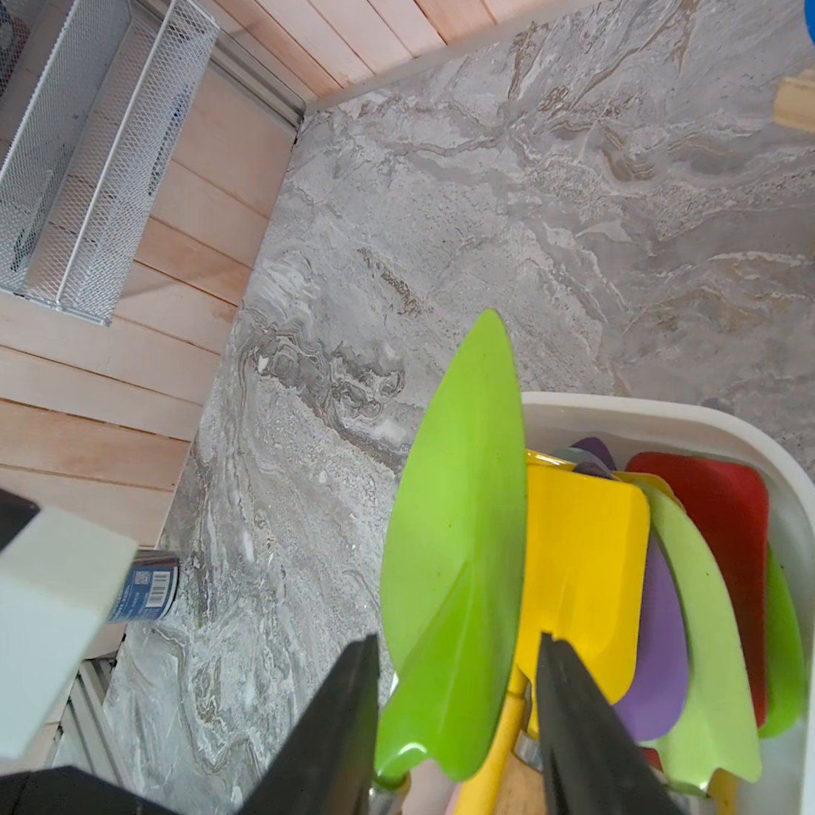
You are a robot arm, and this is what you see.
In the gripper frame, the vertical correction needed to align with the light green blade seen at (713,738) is 89 millimetres down.
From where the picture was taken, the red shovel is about 201 millimetres away.
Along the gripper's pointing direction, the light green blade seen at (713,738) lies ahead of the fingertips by 39 millimetres.
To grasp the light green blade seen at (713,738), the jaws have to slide right.
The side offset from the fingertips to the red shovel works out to 105 millimetres right.
